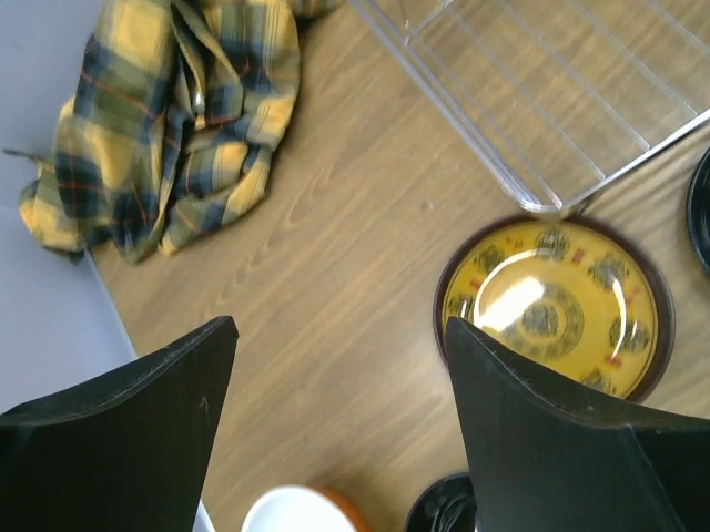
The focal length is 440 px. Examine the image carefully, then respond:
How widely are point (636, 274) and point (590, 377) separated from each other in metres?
0.074

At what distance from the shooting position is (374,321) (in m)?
0.371

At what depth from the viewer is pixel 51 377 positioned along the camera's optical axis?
18.12 inches

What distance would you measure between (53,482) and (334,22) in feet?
1.500

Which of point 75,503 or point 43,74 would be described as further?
point 43,74

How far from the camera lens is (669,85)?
29.0 cm

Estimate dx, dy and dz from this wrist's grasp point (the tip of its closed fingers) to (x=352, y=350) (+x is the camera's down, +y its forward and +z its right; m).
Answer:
(0.050, 0.228, 0.001)

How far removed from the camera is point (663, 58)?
0.294m

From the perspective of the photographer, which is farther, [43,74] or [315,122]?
[43,74]

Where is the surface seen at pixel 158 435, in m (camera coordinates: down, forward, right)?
(0.036, 0.095, -0.044)

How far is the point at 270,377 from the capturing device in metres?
0.415

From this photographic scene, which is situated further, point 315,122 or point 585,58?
point 315,122

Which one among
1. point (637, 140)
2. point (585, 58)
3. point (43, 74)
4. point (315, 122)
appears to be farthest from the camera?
point (43, 74)

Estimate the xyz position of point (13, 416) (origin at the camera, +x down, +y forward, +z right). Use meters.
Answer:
(0.023, 0.067, -0.054)

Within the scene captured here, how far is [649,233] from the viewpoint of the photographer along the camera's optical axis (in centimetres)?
28.6

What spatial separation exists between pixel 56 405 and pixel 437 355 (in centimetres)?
29.4

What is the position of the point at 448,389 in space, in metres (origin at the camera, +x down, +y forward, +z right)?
(0.091, 0.335, 0.070)

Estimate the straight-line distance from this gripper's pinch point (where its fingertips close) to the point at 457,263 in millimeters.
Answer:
201

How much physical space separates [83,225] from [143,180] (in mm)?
108

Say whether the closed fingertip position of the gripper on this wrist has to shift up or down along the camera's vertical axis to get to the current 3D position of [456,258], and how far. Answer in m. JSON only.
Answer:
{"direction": "up", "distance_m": 0.028}

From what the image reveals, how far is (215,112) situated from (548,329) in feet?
1.182

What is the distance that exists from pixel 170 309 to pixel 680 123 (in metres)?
0.493

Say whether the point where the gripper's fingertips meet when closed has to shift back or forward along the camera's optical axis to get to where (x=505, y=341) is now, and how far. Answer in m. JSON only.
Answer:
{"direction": "forward", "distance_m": 0.168}

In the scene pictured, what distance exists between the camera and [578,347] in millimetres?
295

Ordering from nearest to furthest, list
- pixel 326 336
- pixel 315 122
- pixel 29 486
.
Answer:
1. pixel 29 486
2. pixel 326 336
3. pixel 315 122

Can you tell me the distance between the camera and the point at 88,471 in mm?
71

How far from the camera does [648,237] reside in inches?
11.26
